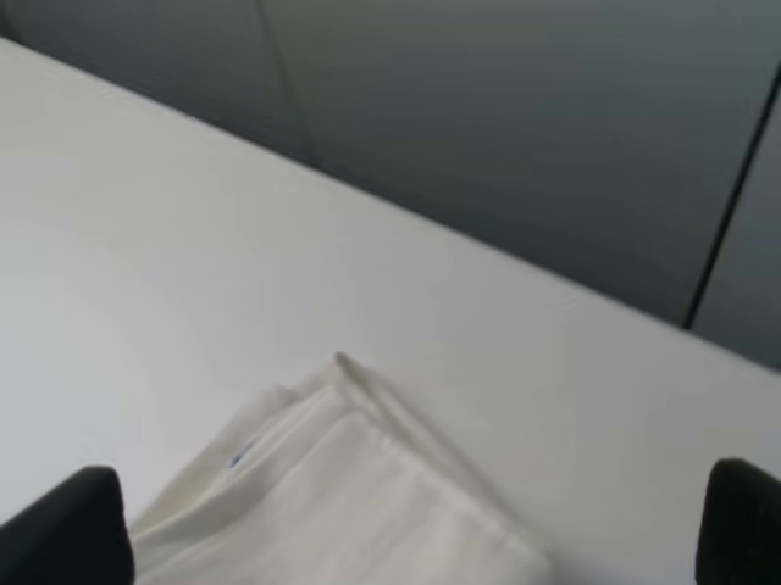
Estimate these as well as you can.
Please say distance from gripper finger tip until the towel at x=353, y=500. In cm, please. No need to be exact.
22 cm
